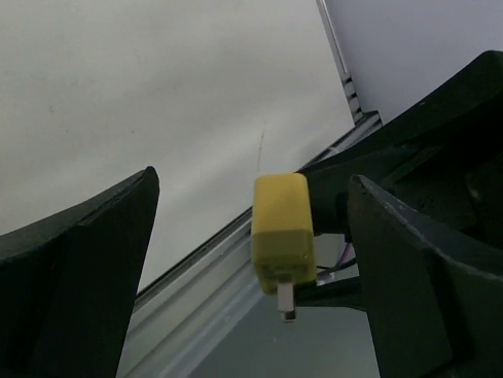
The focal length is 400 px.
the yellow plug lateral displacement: right by 1.2 cm
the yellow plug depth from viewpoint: 17.5 cm
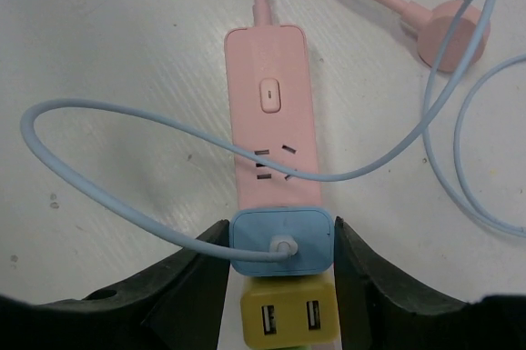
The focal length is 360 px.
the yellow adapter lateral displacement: right by 0.4 cm
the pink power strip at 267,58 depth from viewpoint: 18.7 cm
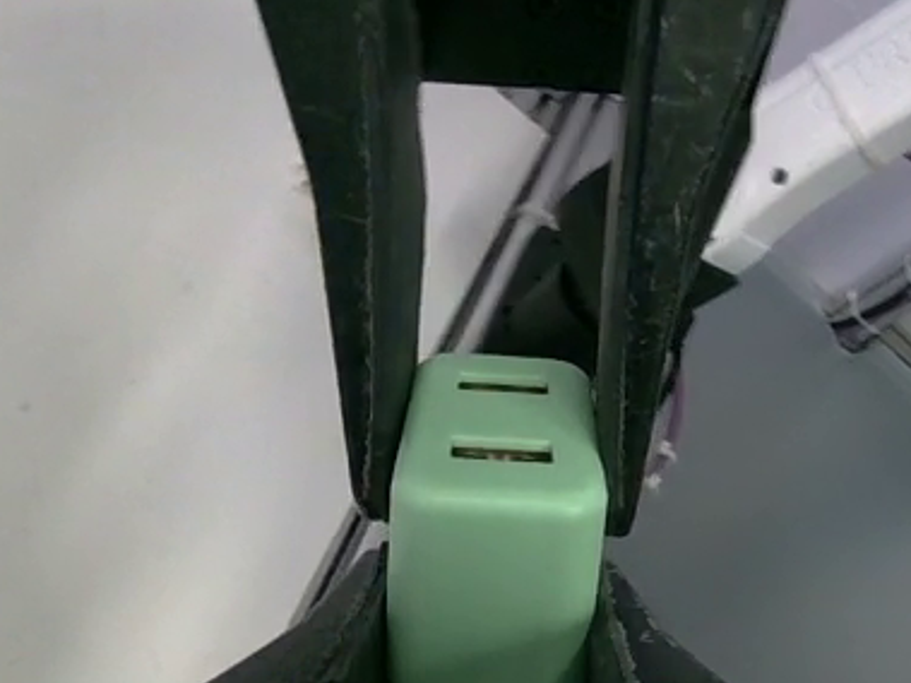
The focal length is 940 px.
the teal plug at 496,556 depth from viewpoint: 11.7 cm
